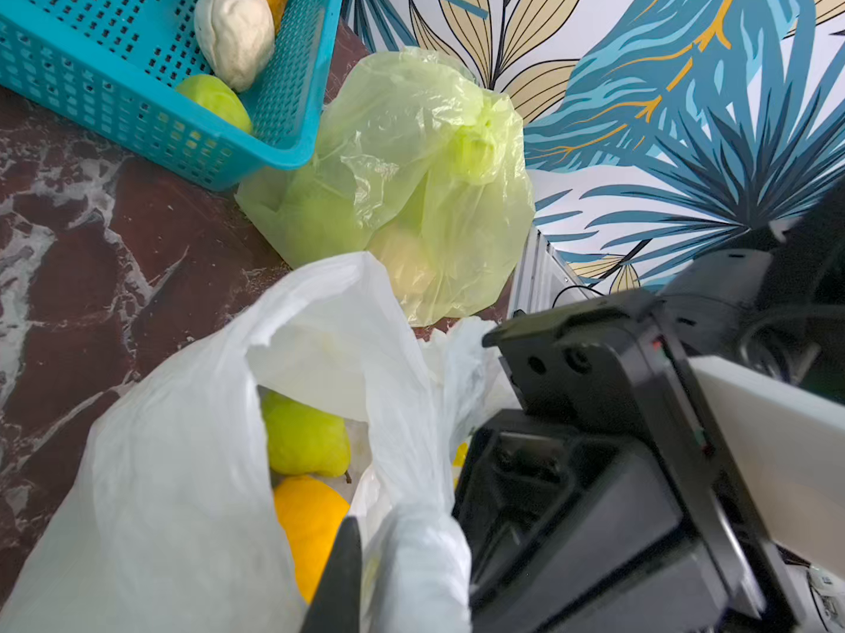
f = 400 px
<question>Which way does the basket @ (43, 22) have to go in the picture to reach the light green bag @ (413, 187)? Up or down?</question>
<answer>Down</answer>
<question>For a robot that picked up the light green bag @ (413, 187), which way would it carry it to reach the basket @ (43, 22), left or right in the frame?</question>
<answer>Left</answer>
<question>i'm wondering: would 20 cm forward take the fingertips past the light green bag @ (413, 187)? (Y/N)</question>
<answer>N</answer>
